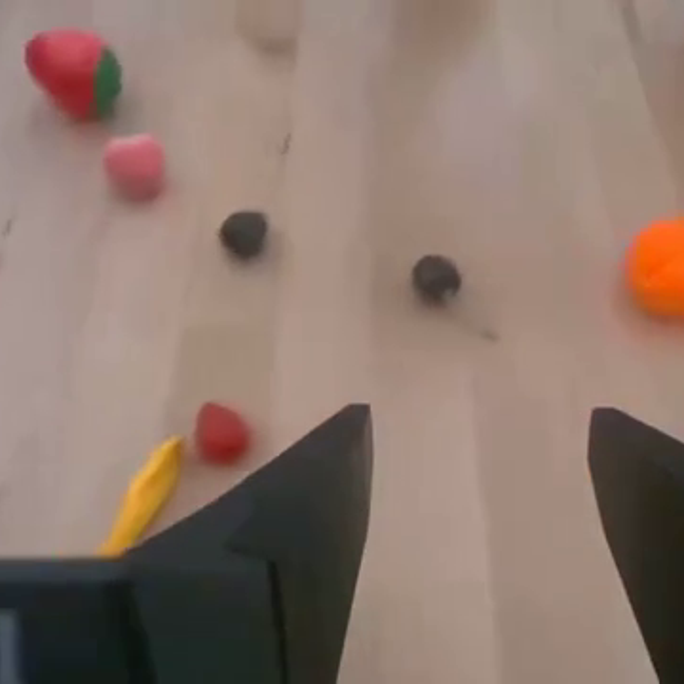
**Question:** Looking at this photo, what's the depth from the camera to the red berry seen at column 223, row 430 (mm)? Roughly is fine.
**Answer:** Its depth is about 260 mm.

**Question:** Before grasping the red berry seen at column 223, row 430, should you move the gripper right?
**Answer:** nope

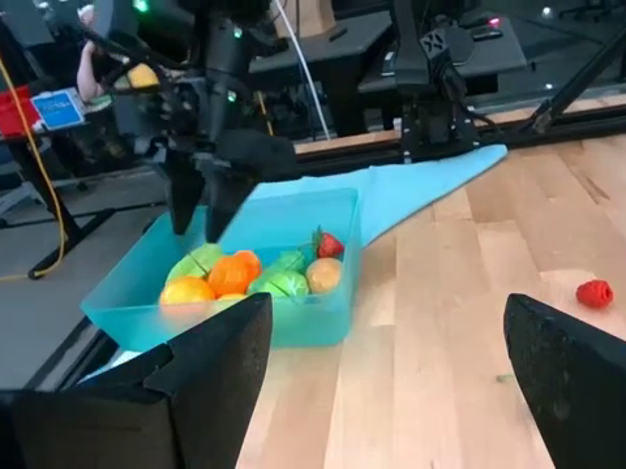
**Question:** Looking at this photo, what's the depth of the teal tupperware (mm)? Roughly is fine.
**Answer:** Its depth is about 526 mm.

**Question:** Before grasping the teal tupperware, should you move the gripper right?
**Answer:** nope

